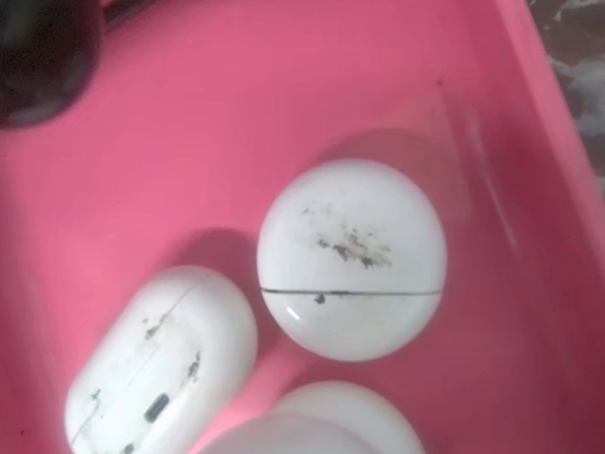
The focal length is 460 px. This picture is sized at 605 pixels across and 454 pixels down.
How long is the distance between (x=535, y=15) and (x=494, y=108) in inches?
1.62

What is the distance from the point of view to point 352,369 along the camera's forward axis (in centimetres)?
13.3

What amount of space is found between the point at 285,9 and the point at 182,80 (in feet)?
0.124

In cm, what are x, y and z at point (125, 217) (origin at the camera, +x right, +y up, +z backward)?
(-5.9, 0.3, -15.0)

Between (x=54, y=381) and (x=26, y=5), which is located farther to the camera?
(x=54, y=381)

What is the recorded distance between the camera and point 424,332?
5.11 inches

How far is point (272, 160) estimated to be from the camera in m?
0.141

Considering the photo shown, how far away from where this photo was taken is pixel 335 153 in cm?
13.7

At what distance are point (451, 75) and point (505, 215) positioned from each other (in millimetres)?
39

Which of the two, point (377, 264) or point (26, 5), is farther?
point (377, 264)

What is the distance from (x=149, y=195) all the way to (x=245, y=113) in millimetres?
40

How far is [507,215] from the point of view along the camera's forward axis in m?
0.126

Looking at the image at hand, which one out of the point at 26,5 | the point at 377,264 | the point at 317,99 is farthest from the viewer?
the point at 317,99

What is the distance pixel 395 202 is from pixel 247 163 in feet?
0.166

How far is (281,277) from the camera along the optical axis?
118 mm

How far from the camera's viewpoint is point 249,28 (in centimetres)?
14.5

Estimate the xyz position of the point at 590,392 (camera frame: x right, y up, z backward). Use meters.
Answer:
(0.073, -0.040, -0.118)

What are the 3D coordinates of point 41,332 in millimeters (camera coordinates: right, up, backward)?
(-88, -33, -150)

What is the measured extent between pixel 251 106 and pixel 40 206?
0.080m

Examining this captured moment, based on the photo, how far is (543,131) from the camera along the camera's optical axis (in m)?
0.100

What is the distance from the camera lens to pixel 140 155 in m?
0.150

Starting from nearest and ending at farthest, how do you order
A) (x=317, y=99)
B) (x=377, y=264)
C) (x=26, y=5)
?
1. (x=26, y=5)
2. (x=377, y=264)
3. (x=317, y=99)

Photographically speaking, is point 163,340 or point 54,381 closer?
point 163,340
